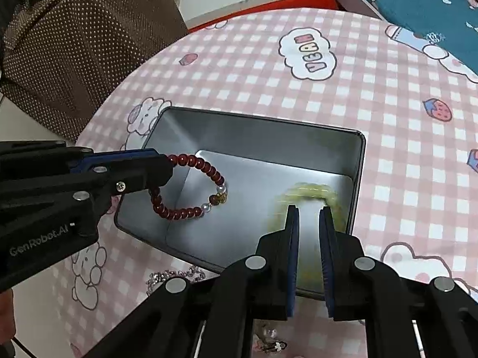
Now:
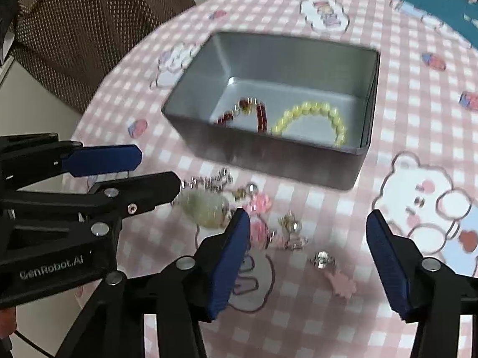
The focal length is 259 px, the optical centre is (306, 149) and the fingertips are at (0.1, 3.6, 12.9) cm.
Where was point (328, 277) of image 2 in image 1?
out of view
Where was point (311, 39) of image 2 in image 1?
[278, 120]
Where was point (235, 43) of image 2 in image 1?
[194, 119]
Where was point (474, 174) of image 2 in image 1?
[477, 257]
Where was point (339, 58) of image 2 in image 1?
[315, 139]
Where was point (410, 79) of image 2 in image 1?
[409, 140]
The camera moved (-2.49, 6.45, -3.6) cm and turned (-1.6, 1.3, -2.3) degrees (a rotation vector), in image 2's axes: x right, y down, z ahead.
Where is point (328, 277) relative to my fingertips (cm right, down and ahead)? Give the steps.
In image 1: out of view, so can't triangulate
Depth ≈ 17.0 cm
Right of the camera ≈ 1.6 cm
Down from the camera ≈ 9.2 cm
Offset = (right, down, depth) − fingertips = (1.6, 9.2, 17.0) − (0.1, 3.6, 12.9) = (1.5, 5.6, 4.1) cm
Would the fingertips close on that exact spot? no
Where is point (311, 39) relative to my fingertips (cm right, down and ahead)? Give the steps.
In image 1: (278, 120)
Lens distortion: too large to triangulate
Depth ≈ 19.0 cm
Right of the camera ≈ 0.4 cm
Down from the camera ≈ -8.6 cm
Offset = (right, down, depth) − fingertips = (0.4, -8.6, 19.0) − (0.1, 3.6, 12.9) = (0.3, -12.2, 6.1) cm
Would the fingertips close on that exact spot? no
